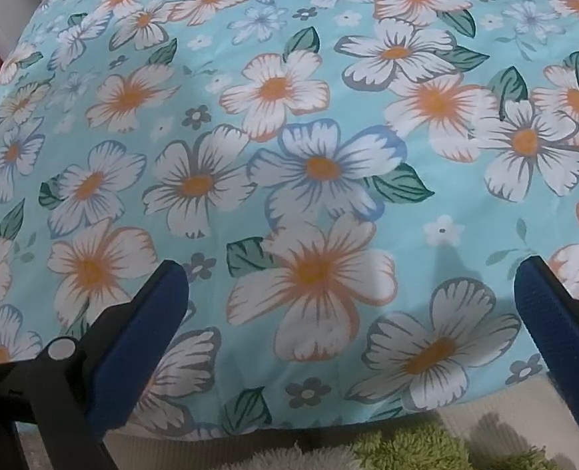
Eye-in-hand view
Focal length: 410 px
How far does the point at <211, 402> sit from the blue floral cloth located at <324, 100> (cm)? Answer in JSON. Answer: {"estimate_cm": 16.8}
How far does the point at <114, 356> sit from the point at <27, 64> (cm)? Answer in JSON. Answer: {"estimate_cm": 39.4}
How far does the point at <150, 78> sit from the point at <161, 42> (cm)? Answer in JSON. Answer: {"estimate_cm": 4.4}
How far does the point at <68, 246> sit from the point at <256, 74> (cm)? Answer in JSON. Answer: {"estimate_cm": 15.8}
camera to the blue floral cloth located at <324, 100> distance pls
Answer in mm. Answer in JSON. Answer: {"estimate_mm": 223}
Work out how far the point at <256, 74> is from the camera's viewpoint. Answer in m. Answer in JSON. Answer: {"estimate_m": 0.245}
